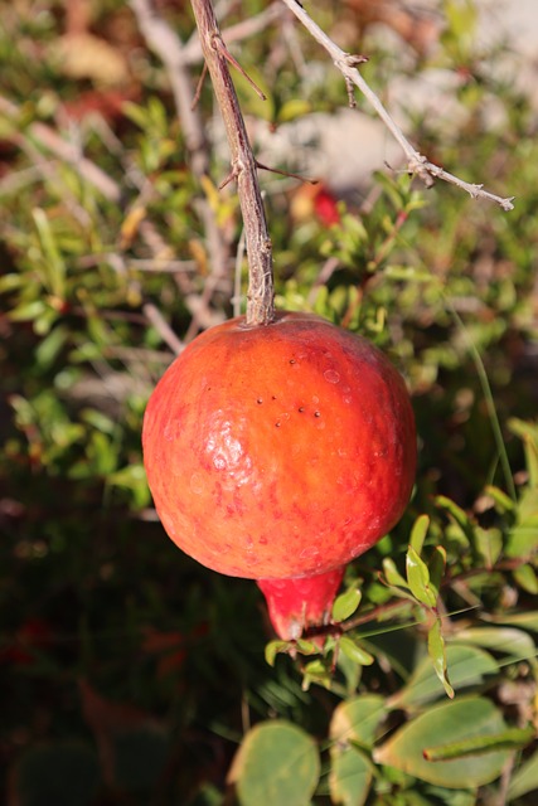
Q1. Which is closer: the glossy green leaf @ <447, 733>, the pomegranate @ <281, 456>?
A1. the pomegranate

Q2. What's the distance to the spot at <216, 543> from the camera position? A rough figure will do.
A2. 13 in

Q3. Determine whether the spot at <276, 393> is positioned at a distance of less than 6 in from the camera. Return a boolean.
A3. false

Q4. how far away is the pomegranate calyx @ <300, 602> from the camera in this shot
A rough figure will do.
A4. 14 in

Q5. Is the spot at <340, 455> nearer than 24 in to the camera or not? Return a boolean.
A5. true

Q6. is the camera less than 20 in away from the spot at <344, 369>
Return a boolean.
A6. true

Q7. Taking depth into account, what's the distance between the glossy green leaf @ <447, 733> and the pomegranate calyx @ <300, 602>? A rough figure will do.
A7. 3 in

